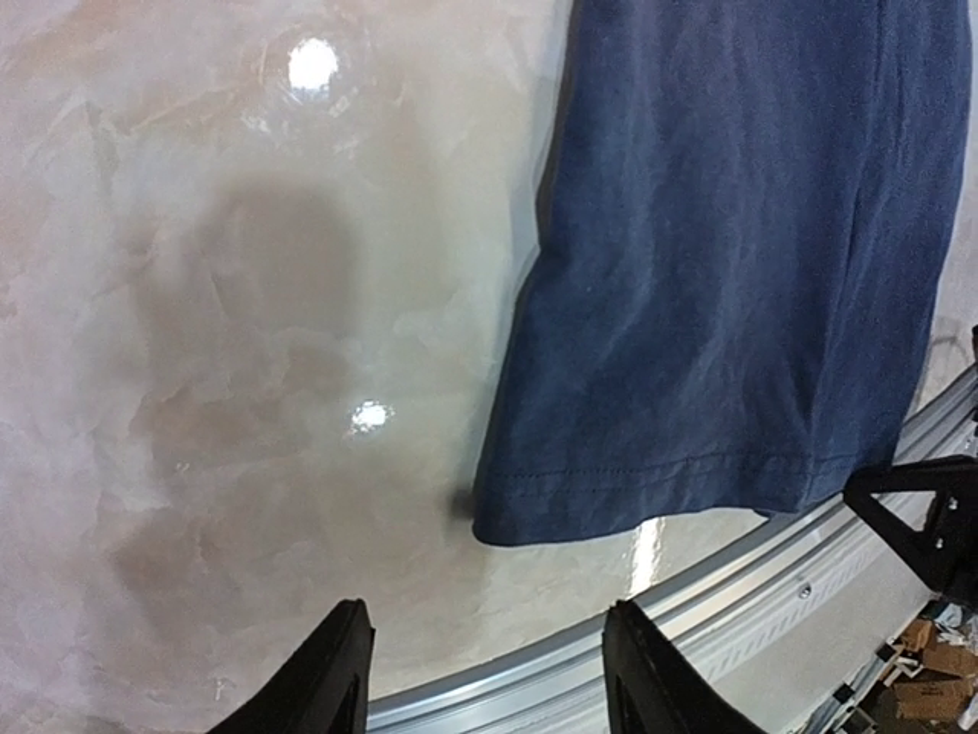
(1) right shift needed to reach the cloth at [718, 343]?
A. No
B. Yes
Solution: B
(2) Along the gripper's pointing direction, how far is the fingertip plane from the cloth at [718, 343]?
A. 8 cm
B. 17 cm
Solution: A
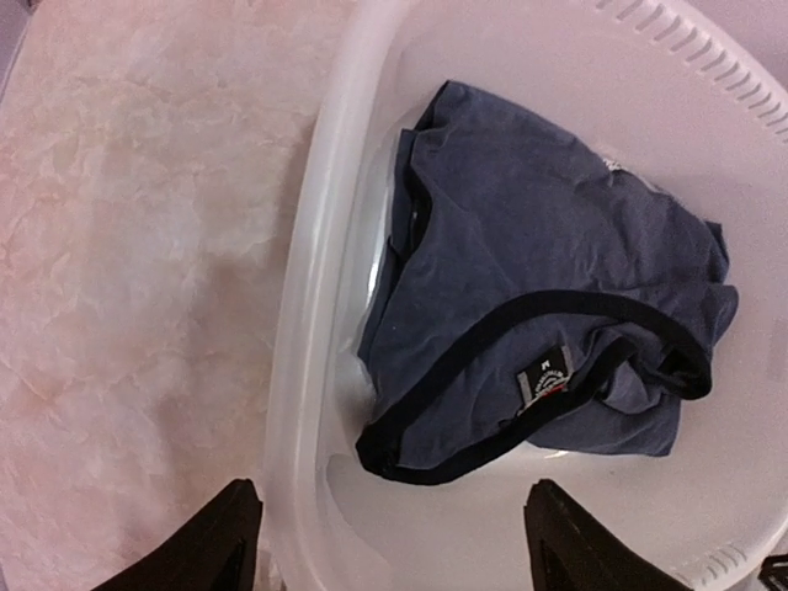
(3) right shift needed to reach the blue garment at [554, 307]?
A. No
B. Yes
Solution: B
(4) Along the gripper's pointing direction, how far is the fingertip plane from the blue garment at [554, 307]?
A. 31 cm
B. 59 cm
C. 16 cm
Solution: C
